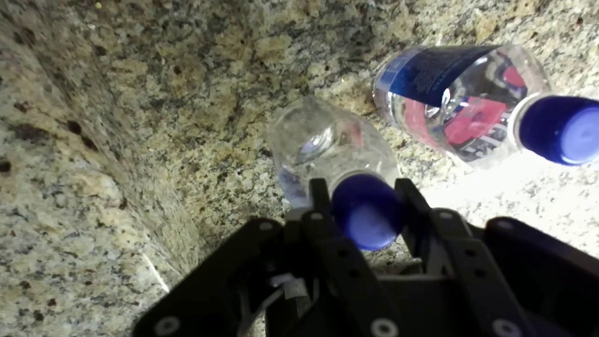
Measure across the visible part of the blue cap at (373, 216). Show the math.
Physical size: about 3.4 cm
Edge pixels: (339, 184), (396, 237)
Size in pixels = sqrt((396 - 339)^2 + (237 - 184)^2) = 78 px
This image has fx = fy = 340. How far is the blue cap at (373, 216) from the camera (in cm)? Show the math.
Distance = focal length * physical size / size in pixels = 340 * 3.4 / 78 = 14.8 cm
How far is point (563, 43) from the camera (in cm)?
32.1
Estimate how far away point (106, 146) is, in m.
0.233
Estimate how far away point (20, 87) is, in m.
0.168
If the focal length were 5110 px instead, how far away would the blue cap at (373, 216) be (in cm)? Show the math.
Distance = focal length * physical size / size in pixels = 5110 * 3.4 / 78 = 222.7 cm
